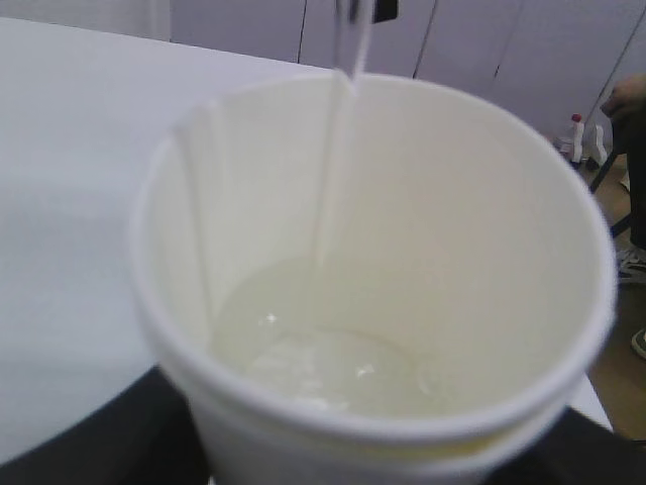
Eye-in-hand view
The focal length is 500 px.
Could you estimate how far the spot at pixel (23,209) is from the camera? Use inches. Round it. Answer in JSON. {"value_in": 10}
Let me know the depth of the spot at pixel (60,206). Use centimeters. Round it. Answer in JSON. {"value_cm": 25}
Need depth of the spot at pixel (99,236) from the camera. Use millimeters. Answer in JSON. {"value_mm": 238}
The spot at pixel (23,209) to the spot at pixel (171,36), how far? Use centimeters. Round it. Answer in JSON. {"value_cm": 97}
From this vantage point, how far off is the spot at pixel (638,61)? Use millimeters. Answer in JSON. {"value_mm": 1477}
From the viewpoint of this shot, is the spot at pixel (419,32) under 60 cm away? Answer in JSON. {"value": false}
